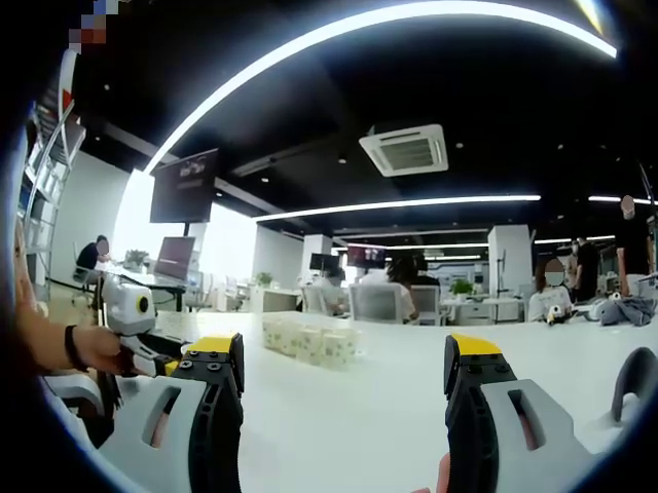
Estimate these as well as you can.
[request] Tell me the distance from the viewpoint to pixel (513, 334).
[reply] 61 centimeters.
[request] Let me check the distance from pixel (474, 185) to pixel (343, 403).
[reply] 404 centimeters.
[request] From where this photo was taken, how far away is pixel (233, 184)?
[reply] 428 centimeters.
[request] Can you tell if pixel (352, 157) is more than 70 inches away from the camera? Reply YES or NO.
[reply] YES.
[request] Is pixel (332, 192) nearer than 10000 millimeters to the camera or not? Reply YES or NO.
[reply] YES.
